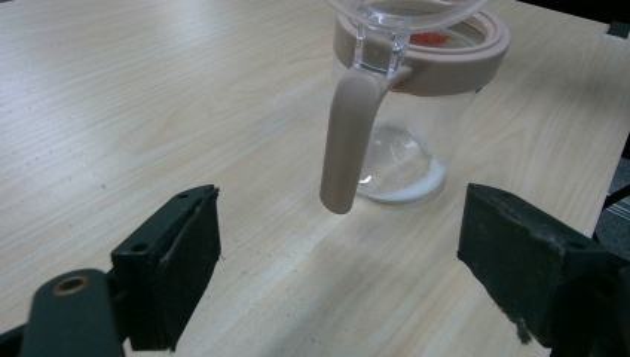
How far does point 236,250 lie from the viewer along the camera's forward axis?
0.556 feet

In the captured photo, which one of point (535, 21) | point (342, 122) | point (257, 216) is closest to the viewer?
point (342, 122)

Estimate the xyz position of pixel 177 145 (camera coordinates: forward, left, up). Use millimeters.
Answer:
(222, 94, 23)

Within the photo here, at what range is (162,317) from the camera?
6.5cm

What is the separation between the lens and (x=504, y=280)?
0.079 meters

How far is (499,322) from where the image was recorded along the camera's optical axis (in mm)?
151

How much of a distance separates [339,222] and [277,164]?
0.196 feet

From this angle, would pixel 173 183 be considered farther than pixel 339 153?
Yes

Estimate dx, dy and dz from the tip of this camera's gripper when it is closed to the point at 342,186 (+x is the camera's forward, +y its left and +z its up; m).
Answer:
(0.035, -0.003, 0.003)

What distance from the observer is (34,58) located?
28.7 centimetres

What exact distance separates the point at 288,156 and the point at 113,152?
0.116 metres

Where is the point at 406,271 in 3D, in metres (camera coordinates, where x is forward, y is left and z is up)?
(0.167, -0.048, -0.049)

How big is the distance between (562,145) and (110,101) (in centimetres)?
35.0

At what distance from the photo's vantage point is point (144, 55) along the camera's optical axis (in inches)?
11.94

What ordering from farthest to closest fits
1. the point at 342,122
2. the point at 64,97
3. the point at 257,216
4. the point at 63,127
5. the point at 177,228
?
the point at 64,97, the point at 63,127, the point at 257,216, the point at 342,122, the point at 177,228

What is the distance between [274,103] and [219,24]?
0.169 meters

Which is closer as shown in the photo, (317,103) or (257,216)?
(257,216)

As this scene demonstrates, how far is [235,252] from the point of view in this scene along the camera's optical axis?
169 millimetres

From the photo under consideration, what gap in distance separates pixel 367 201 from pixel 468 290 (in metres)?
0.072

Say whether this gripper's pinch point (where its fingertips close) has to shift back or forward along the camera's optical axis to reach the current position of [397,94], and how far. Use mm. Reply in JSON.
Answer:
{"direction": "forward", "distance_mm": 28}

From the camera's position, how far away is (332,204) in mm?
157

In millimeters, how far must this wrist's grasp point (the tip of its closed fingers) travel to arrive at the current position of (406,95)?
59

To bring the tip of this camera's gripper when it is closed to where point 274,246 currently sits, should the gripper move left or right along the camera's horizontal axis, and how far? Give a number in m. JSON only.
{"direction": "left", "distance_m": 0.032}

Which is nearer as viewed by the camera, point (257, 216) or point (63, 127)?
point (257, 216)

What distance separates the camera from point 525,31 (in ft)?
1.270

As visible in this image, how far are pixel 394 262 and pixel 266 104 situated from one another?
0.159m

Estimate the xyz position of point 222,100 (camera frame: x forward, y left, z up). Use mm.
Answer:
(260, 74, 63)
